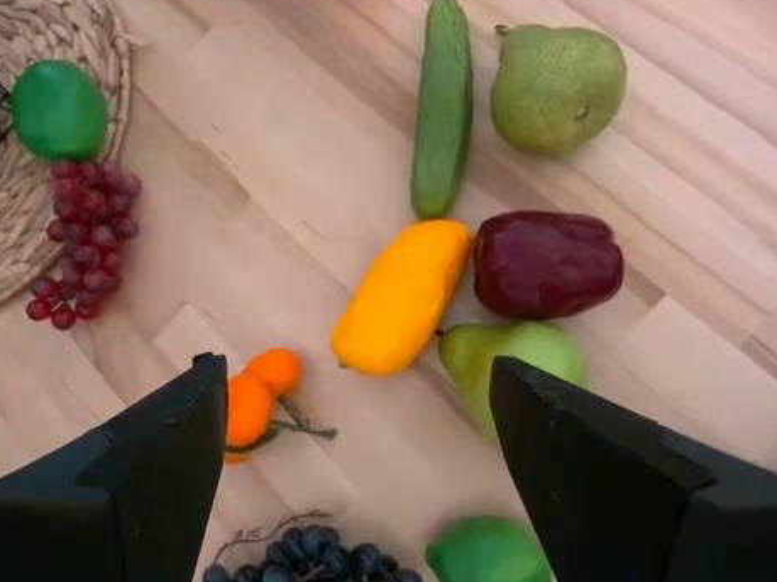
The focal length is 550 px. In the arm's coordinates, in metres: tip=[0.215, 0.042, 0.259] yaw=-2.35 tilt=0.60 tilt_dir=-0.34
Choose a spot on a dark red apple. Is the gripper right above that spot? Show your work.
Dark red apple: at (547, 254)
Where the gripper would land: (444, 378)
Offset right in the picture ≈ 0.063 m
Offset up in the picture ≈ 0.070 m
Picture right, in the arm's axes = (cos(yaw), sin(yaw)) = (cos(-2.35), sin(-2.35)) = (-0.703, -0.711)
Picture up, in the arm's axes = (-sin(yaw), cos(yaw)) = (0.711, -0.703)
Move = offset right · picture right + offset up · picture up = 0.063 · (-0.703, -0.711) + 0.070 · (0.711, -0.703) = (0.005, -0.094) m
Goal = tip + move = (0.215, 0.042) + (0.005, -0.094) = (0.220, -0.052) m
Length of the move = √(0.005² + (-0.094)²) = 0.094 m
Lined up (within 0.02 m)? 0.094 ≥ 0.02, so no
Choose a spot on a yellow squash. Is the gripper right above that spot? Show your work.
Yellow squash: at (385, 329)
Where the gripper would land: (444, 378)
Offset right in the picture ≈ -0.032 m
Offset up in the picture ≈ 0.031 m
Picture right, in the arm's axes = (cos(yaw), sin(yaw)) = (cos(-2.35), sin(-2.35)) = (-0.703, -0.711)
Picture up, in the arm's axes = (-sin(yaw), cos(yaw)) = (0.711, -0.703)
Move = offset right · picture right + offset up · picture up = -0.032 · (-0.703, -0.711) + 0.031 · (0.711, -0.703) = (0.045, 0.001) m
Goal = tip + move = (0.215, 0.042) + (0.045, 0.001) = (0.260, 0.043) m
Length of the move = √(0.045² + 0.001²) = 0.045 m
Lined up (within 0.02 m)? 0.045 ≥ 0.02, so no
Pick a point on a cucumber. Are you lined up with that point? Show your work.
Cucumber: at (446, 87)
Where the gripper would land: (444, 378)
Offset right in the picture ≈ 0.010 m
Offset up in the picture ≈ 0.194 m
Picture right, in the arm's axes = (cos(yaw), sin(yaw)) = (cos(-2.35), sin(-2.35)) = (-0.703, -0.711)
Picture up, in the arm's axes = (-sin(yaw), cos(yaw)) = (0.711, -0.703)
Move = offset right · picture right + offset up · picture up = 0.010 · (-0.703, -0.711) + 0.194 · (0.711, -0.703) = (0.131, -0.143) m
Goal = tip + move = (0.215, 0.042) + (0.131, -0.143) = (0.346, -0.101) m
Length of the move = √(0.131² + (-0.143)²) = 0.194 m
Lined up (within 0.02 m)? 0.194 ≥ 0.02, so no
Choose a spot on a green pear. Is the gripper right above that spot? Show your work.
Green pear: at (562, 73)
Where the gripper would land: (444, 378)
Offset right in the picture ≈ 0.078 m
Offset up in the picture ≈ 0.174 m
Picture right, in the arm's axes = (cos(yaw), sin(yaw)) = (cos(-2.35), sin(-2.35)) = (-0.703, -0.711)
Picture up, in the arm's axes = (-sin(yaw), cos(yaw)) = (0.711, -0.703)
Move = offset right · picture right + offset up · picture up = 0.078 · (-0.703, -0.711) + 0.174 · (0.711, -0.703) = (0.069, -0.178) m
Goal = tip + move = (0.215, 0.042) + (0.069, -0.178) = (0.284, -0.136) m
Length of the move = √(0.069² + (-0.178)²) = 0.191 m
Lined up (within 0.02 m)? 0.191 ≥ 0.02, so no
